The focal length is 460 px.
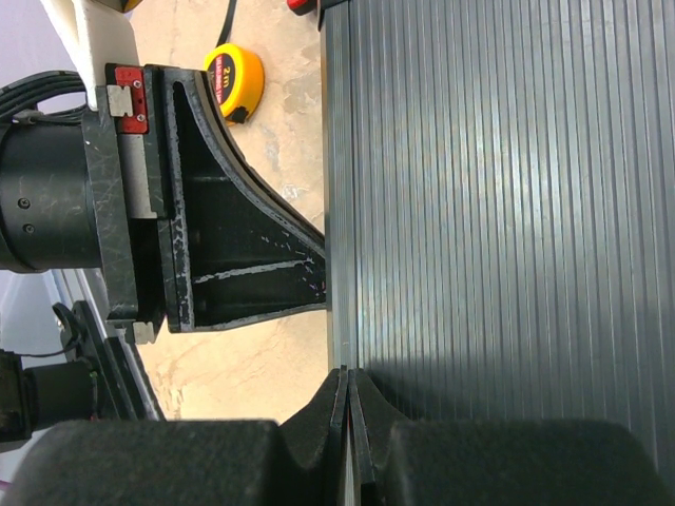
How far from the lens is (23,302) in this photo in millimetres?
669

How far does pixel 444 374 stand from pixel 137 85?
13.0 centimetres

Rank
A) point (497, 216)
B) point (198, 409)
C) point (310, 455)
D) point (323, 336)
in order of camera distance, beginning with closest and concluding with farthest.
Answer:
point (310, 455)
point (497, 216)
point (323, 336)
point (198, 409)

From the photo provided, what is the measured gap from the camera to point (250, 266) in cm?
19.1

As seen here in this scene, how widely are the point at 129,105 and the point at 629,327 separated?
0.508 ft

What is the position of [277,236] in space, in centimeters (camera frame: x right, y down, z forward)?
(-2.4, -0.7, 19.1)

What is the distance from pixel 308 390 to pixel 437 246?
5.8 cm

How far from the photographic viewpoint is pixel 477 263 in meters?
0.130

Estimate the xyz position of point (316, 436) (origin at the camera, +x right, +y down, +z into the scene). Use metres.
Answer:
(-0.004, 0.034, 0.084)

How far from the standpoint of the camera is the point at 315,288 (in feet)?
0.671

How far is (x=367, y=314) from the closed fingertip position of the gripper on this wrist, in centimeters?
1.9

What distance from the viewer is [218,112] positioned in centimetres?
18.6

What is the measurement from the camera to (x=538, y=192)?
0.396 ft

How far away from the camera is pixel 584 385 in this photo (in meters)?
0.112

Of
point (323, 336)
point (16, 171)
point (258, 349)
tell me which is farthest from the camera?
point (258, 349)

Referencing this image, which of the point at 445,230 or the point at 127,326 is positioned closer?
the point at 445,230

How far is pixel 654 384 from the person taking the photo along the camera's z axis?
0.340ft

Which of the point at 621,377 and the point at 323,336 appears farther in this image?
the point at 323,336

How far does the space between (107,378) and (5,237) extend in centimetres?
36.4

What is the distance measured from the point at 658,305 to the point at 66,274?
61.9 cm

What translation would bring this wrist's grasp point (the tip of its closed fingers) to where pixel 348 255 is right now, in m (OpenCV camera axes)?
(0.000, -0.037, 0.009)

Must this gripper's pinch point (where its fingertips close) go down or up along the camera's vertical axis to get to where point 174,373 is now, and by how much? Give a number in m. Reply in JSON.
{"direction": "down", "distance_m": 0.071}

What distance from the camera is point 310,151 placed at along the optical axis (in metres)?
0.310

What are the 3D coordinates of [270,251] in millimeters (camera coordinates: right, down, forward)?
(-28, -1, 192)

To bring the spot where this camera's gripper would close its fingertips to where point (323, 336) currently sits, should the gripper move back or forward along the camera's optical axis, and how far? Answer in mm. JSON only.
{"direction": "forward", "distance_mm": 153}

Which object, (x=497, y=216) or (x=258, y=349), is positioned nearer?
(x=497, y=216)
